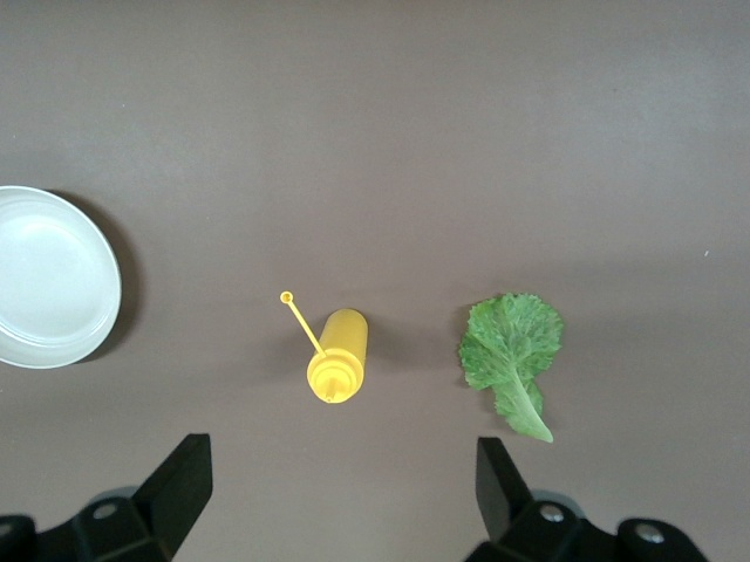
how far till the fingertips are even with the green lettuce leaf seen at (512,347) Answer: Approx. 0.326 m.
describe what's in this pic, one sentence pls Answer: A white plate, a yellow squeeze bottle and a green lettuce leaf are spread out on a plain grey-brown surface, with black gripper fingers at the bottom edge.
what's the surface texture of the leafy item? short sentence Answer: It's crinkled and veined with ruffled edges.
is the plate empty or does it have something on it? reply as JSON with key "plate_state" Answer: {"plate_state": "empty"}
